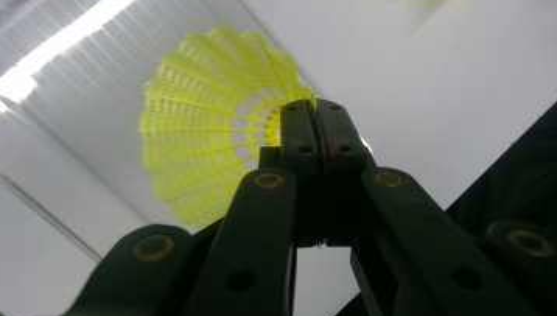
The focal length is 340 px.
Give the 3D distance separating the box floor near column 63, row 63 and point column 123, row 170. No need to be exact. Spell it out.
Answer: Eight centimetres
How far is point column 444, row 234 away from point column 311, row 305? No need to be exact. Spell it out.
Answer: Twenty-six centimetres
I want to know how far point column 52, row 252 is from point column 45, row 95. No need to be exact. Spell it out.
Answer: Eleven centimetres
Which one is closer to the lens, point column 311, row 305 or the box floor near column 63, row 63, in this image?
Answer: The box floor near column 63, row 63
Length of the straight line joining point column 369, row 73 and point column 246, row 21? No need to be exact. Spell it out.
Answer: Eleven centimetres
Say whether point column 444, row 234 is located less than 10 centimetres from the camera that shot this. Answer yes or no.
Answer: Yes
